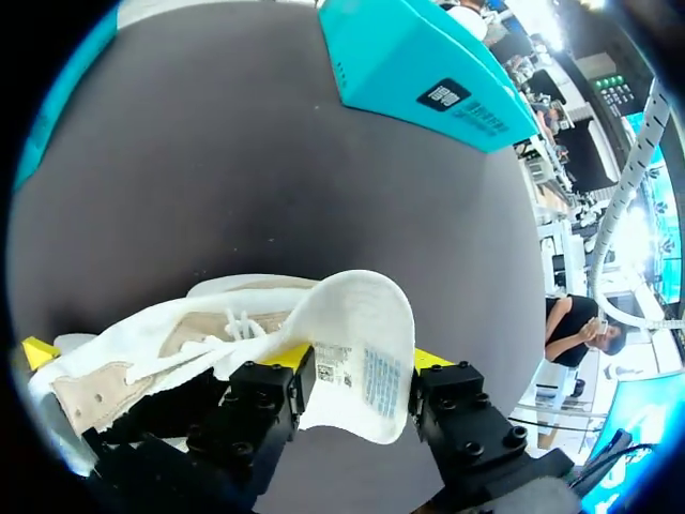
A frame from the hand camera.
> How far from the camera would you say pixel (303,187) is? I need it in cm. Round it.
Depth: 18 centimeters.
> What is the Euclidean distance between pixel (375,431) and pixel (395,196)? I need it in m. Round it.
Approximately 0.21 meters.
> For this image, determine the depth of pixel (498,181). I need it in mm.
399 millimeters from the camera.
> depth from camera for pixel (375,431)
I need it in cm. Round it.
I'd say 10 centimeters.
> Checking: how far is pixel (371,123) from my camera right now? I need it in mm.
Maybe 230 millimeters.
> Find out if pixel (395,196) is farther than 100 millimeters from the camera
yes
